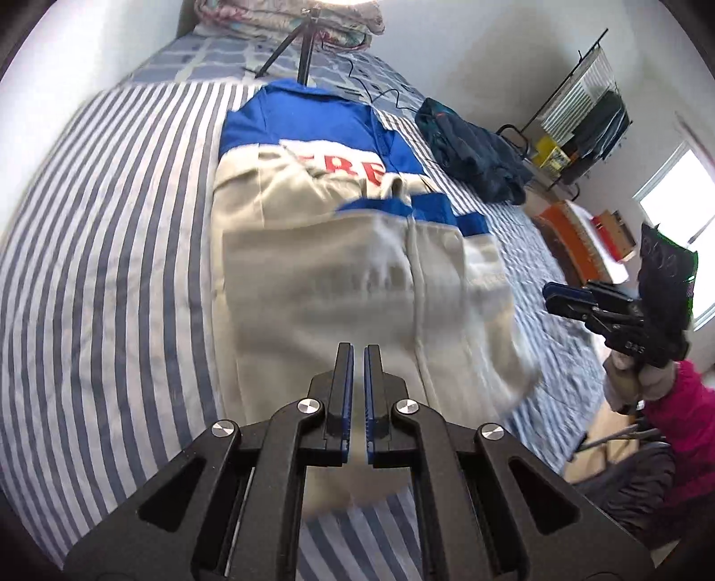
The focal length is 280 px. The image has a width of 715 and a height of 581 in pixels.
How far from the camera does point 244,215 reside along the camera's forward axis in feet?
0.671

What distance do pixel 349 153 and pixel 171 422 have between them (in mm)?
333

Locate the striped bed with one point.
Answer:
[111, 267]

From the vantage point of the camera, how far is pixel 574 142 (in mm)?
1739

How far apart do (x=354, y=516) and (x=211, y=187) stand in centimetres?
32.4

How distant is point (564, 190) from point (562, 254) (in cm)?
169.0

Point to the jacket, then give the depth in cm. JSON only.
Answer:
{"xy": [330, 267], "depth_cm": 14.2}

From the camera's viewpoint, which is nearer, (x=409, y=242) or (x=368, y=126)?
(x=409, y=242)

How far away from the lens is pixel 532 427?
0.259 metres

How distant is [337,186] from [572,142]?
9.365 feet

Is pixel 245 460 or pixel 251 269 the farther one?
pixel 251 269

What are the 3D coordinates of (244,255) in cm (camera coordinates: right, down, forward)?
(-6.3, -1.6, 14.0)

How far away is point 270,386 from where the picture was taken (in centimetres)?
12.8

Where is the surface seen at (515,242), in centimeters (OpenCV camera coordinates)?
(30.2, -8.1, 46.7)

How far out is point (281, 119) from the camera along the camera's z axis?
33.1 centimetres

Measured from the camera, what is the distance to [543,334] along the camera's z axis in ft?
1.198

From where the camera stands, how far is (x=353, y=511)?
0.515 feet

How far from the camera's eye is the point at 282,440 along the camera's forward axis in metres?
0.062

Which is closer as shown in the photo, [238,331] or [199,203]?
[238,331]
